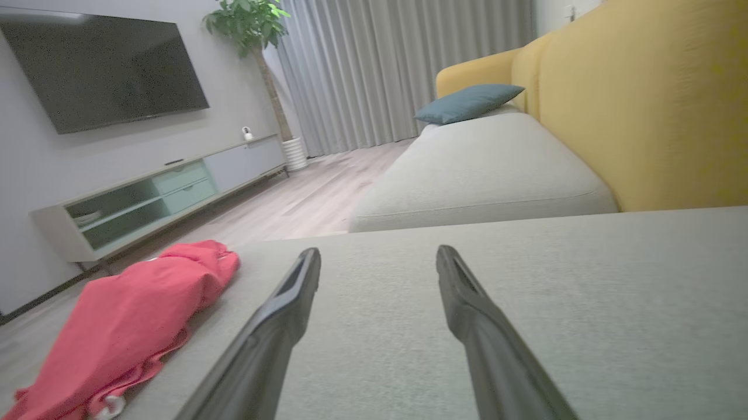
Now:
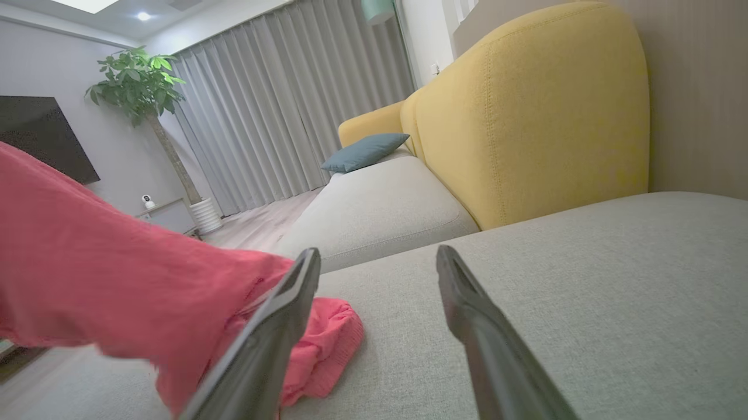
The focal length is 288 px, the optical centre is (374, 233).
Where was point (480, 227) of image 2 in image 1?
[620, 207]
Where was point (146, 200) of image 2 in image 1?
[245, 132]
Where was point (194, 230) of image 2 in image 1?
[283, 166]
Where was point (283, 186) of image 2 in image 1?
[368, 134]
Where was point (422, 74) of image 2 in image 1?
[548, 17]
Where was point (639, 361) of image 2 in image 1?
out of view
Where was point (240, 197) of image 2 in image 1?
[326, 140]
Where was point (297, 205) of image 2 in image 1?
[380, 154]
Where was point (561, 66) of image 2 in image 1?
out of view
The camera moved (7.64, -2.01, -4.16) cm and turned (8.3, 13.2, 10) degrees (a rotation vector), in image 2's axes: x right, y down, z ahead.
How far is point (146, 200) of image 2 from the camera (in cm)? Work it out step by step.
Match in image 1: (245, 132)
Lens distortion: small
Without the rotation = (245, 132) rotated by (-8.3, -13.2, -10) degrees = (147, 198)
Parallax in y = 198 − 200 = -2 px, too small to triangulate
Depth by eye ≈ 279.8 cm
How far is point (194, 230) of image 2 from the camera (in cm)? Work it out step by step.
Match in image 1: (283, 166)
Lens distortion: small
Without the rotation = (283, 166) rotated by (-8.3, -13.2, -10) degrees = (198, 228)
Parallax in x = 198 − 194 = 4 px, too small to triangulate
Depth by eye ≈ 295.6 cm
